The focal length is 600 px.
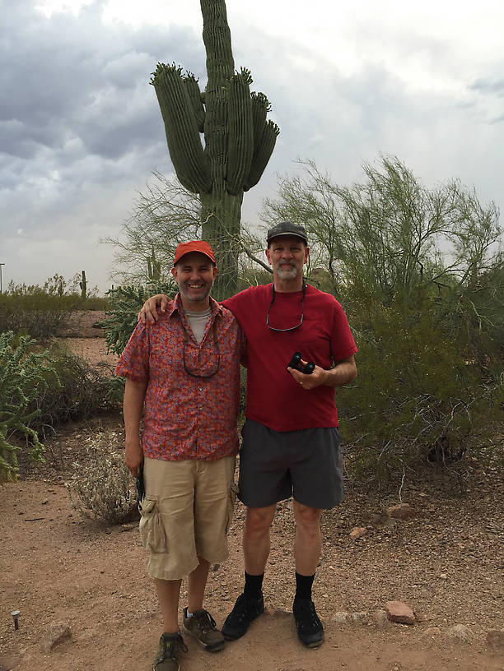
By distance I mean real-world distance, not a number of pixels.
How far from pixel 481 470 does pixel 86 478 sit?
12.6ft

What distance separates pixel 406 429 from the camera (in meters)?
5.43

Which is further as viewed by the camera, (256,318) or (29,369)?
(29,369)

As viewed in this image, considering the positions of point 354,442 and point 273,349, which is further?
point 354,442

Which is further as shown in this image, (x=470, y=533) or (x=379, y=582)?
(x=470, y=533)

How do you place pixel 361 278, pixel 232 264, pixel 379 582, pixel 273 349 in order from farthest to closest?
1. pixel 232 264
2. pixel 361 278
3. pixel 379 582
4. pixel 273 349

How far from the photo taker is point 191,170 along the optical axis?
11.8 metres

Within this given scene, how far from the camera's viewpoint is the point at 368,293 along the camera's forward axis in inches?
268

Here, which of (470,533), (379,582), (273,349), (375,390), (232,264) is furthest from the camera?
(232,264)

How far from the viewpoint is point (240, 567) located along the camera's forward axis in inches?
168

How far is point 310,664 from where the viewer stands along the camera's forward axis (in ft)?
9.81

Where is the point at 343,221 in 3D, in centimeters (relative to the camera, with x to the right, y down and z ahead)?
(157, -195, 1034)

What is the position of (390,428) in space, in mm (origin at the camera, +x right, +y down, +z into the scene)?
(1228, 820, 5344)

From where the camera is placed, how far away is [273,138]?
12.4m

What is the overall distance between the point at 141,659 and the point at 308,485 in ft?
4.07

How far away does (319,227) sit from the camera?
10.4 metres

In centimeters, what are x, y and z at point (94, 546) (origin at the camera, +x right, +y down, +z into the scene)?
(-126, 169, 484)

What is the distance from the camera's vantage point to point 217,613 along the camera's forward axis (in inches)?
140

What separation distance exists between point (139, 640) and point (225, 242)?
8846mm

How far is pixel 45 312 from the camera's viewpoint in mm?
17031

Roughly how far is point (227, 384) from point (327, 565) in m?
1.99

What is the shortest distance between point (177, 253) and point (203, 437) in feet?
2.97

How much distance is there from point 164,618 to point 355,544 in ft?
6.55
